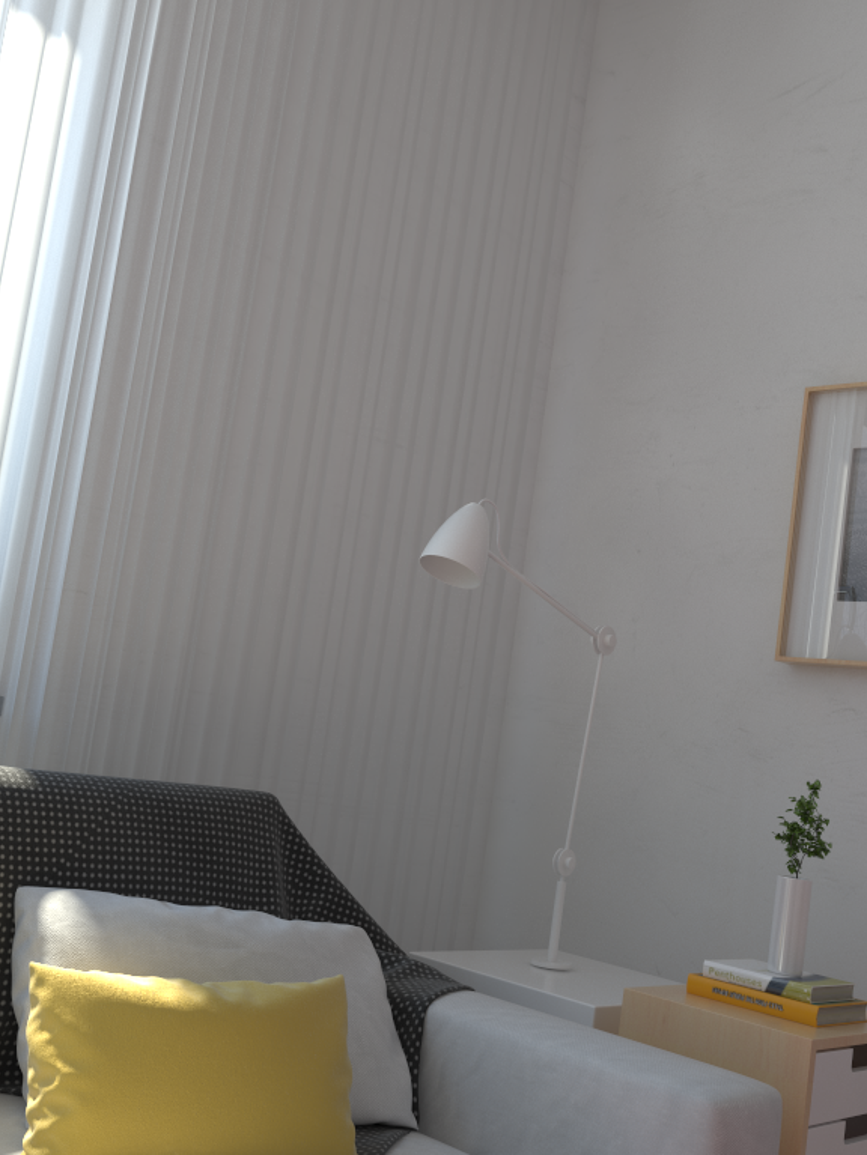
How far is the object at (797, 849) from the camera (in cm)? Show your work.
Edge pixels: (807, 782), (796, 978)
Physical size ~ 29.0 cm
Size in the image = sqrt((807 - 796)**2 + (978 - 782)**2) = 196 px
Focal length ~ 1330 px
Depth = focal length * physical size / size in the image = 1330 * 29.0 / 196 = 196.8 cm
